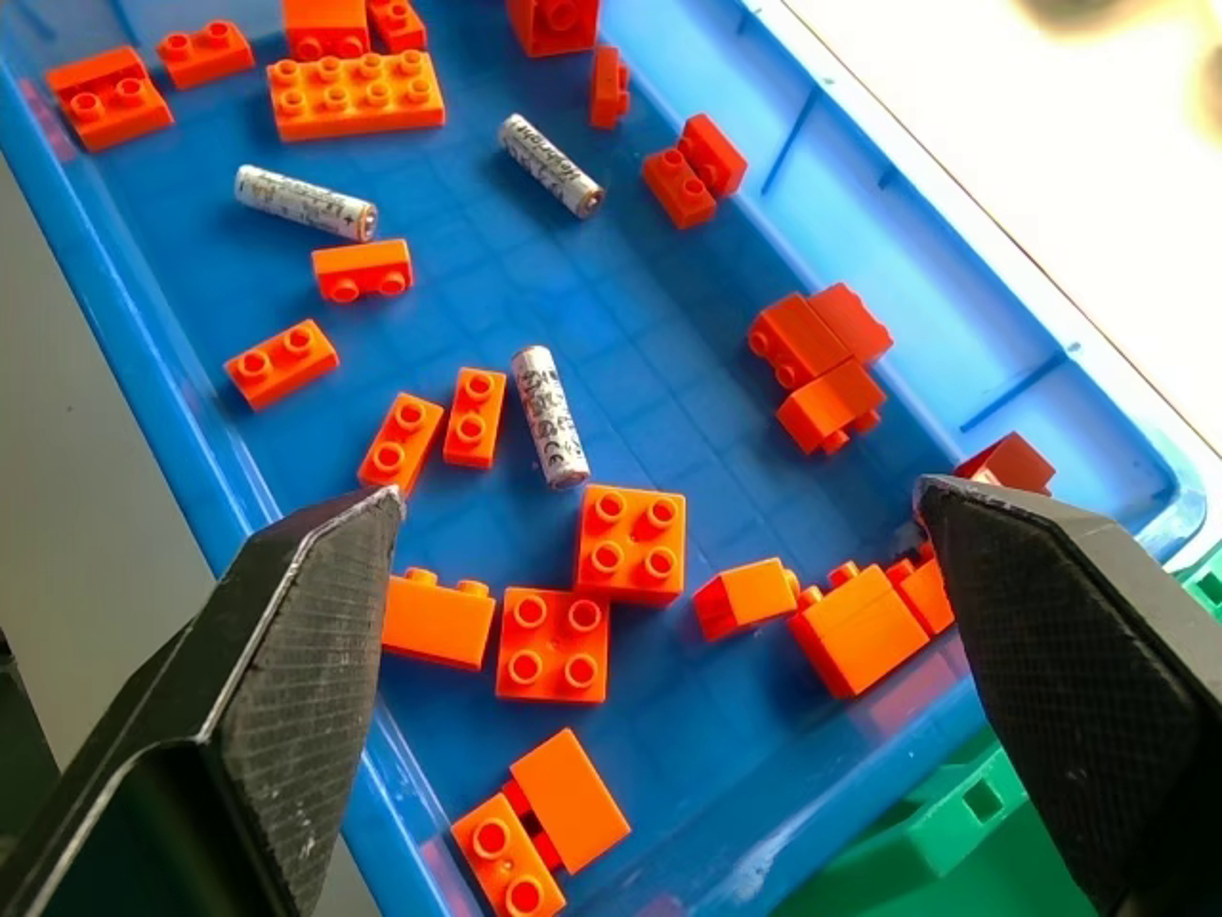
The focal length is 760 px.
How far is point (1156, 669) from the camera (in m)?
0.06
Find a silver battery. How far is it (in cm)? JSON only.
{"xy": [531, 151], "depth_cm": 26.9}
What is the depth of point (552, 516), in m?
0.23
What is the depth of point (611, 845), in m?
0.19
